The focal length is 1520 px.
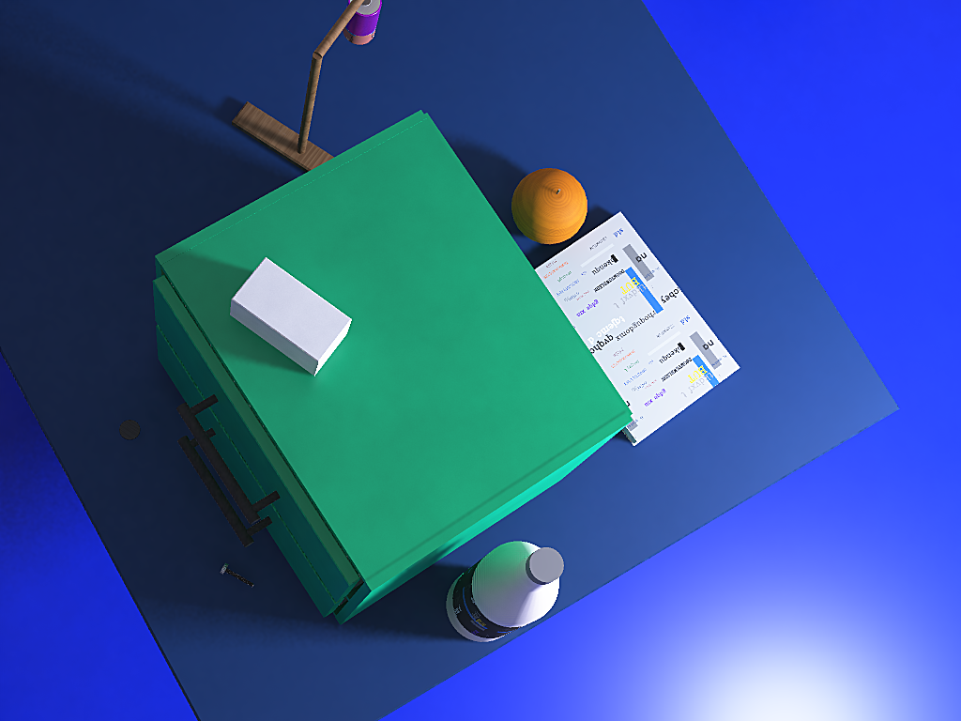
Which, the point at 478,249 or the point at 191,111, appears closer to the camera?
the point at 478,249

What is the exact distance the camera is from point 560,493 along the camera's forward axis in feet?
5.353

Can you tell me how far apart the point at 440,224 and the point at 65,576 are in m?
1.007

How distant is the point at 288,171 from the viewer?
167.3cm

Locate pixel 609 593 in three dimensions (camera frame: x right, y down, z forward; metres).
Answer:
(0.191, 0.346, 2.256)

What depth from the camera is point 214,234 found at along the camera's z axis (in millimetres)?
1344

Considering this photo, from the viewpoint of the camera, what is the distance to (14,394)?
2.175m

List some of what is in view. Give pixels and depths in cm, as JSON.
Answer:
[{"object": "bottle", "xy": [505, 590], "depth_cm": 136.9}, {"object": "block", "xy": [289, 316], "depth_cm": 128.8}]

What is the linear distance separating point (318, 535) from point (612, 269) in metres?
0.545

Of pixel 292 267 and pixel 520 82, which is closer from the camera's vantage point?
pixel 292 267

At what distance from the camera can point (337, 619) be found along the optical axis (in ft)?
5.072

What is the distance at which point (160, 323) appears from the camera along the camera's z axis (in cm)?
142.9

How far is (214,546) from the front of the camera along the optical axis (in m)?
1.550

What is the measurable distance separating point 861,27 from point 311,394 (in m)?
1.621

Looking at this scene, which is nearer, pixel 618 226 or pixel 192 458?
pixel 192 458

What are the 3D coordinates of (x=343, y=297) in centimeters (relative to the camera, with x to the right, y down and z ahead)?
(-12.2, -5.6, 135.1)

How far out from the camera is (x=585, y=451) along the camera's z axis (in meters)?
1.353

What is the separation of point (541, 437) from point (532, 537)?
289 millimetres
